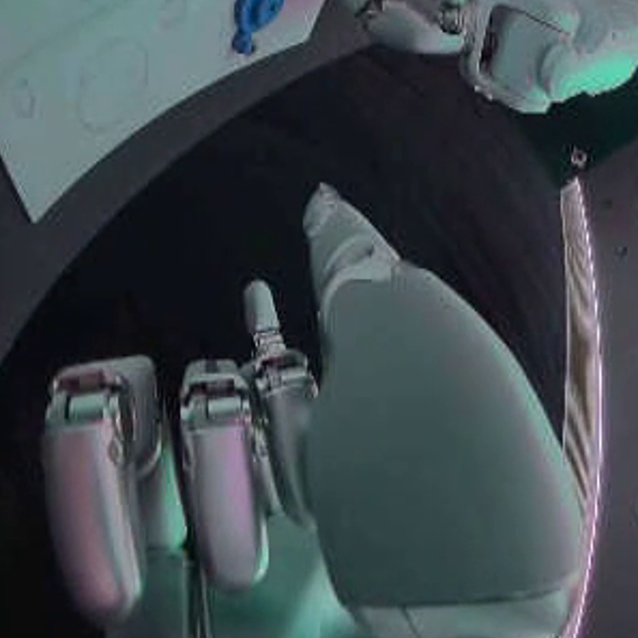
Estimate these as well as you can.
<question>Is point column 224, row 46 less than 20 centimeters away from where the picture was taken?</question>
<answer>nope</answer>
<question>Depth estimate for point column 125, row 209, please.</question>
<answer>29.2 centimeters</answer>
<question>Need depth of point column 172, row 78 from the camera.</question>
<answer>21.9 centimeters</answer>
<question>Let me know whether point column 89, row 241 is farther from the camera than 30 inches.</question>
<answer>nope</answer>
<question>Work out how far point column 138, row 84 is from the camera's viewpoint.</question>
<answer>18.8 centimeters</answer>
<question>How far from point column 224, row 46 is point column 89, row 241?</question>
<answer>21.9 centimeters</answer>
